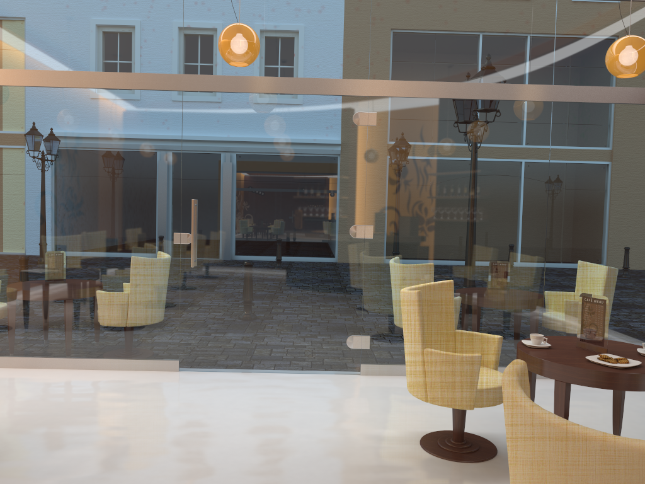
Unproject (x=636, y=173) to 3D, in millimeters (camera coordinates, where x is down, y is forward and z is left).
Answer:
(-614, 5014, -2819)

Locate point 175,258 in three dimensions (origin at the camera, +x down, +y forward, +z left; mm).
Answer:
(143, 4988, 1313)

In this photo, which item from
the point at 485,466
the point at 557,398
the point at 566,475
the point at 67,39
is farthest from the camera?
the point at 67,39

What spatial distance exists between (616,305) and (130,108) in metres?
4.70

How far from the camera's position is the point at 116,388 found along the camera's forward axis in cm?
452

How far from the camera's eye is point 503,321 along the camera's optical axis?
5064 mm

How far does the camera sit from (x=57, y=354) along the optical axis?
16.5 ft

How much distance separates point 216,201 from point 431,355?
2.54m

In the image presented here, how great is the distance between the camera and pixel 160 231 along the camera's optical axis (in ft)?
16.3

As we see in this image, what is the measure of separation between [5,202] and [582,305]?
4.70m

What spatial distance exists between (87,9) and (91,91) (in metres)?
0.71

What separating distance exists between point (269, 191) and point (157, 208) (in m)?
1.01

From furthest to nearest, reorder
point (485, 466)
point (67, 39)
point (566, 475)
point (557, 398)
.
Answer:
point (67, 39), point (485, 466), point (557, 398), point (566, 475)

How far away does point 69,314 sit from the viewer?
197 inches

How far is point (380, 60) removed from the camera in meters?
4.93

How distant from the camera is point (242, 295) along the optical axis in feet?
16.4

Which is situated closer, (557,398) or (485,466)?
(557,398)

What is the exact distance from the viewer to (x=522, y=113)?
4.97 m

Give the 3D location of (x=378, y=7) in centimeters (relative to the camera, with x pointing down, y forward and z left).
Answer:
(-205, 490, -49)

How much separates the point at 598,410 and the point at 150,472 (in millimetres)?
3288

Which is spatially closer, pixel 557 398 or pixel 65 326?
pixel 557 398

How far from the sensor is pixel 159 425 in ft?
12.3

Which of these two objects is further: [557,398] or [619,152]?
[619,152]
